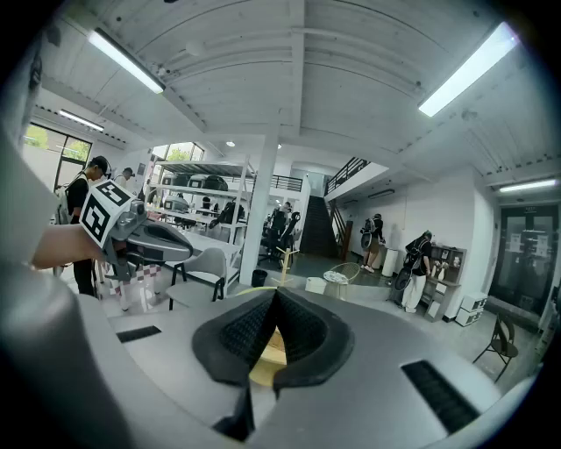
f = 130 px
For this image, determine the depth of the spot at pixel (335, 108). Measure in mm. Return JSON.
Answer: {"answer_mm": 1430}
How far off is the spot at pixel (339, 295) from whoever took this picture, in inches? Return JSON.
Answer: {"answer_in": 81.3}
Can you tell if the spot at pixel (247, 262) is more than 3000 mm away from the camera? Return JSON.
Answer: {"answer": false}
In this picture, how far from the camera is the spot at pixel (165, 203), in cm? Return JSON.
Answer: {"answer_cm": 182.6}
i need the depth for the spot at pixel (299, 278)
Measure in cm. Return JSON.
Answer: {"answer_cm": 224.6}
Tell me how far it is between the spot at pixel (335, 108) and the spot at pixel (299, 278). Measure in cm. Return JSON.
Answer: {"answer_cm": 275.1}
